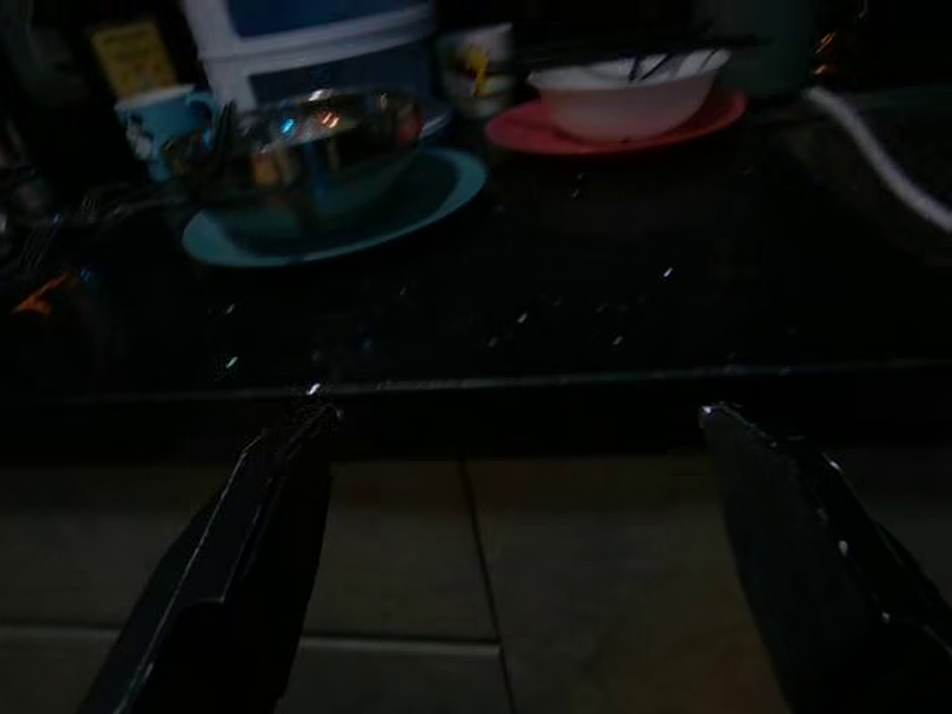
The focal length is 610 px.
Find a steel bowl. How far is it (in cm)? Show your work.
Location: (259, 182)
Opposite edges: (199, 195), (419, 134)
Span in the image = √((419 − 199)² + (195 − 134)²) = 228 px
True span ≈ 14.6 cm
Distance = focal length × true span / span in the image = 610 × 14.6 / 228 = 39.1 cm
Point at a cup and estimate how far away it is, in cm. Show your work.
Location: (473, 55)
Opposite edges: (443, 79), (510, 68)
Span in the image = √((510 − 443)² + (79 − 68)²) = 68 px
True span ≈ 7.7 cm
Distance = focal length × true span / span in the image = 610 × 7.7 / 68 = 69.1 cm
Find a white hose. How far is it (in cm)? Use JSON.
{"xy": [911, 200], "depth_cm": 35.4}
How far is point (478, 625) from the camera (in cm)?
40.6
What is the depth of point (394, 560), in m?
0.373
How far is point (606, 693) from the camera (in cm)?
44.0
